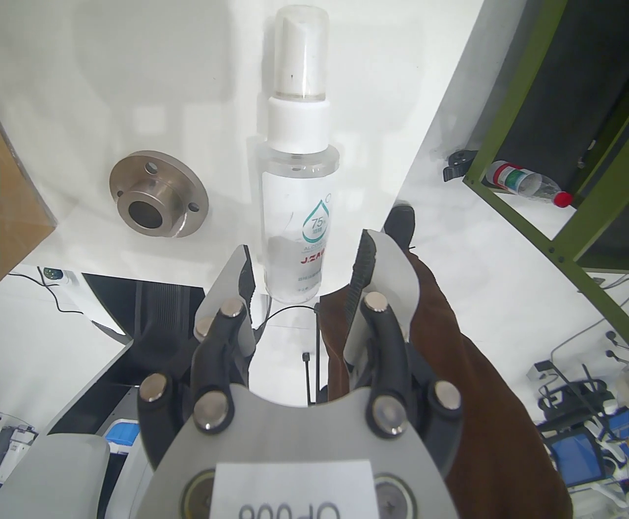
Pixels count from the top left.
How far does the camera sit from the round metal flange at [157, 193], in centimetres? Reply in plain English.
From the viewpoint of this photo, the round metal flange at [157, 193] is 12.5 centimetres away.
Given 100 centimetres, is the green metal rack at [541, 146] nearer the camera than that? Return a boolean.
true
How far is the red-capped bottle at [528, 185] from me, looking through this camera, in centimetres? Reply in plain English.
The distance from the camera to the red-capped bottle at [528, 185] is 54.5 centimetres.
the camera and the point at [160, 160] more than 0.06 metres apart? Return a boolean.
true
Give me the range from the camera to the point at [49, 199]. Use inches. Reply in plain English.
From where the picture was taken, the point at [49, 199] is about 5.9 inches away.
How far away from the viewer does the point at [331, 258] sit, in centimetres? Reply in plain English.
Relative to the camera, the point at [331, 258] sits at a depth of 18.0 centimetres.
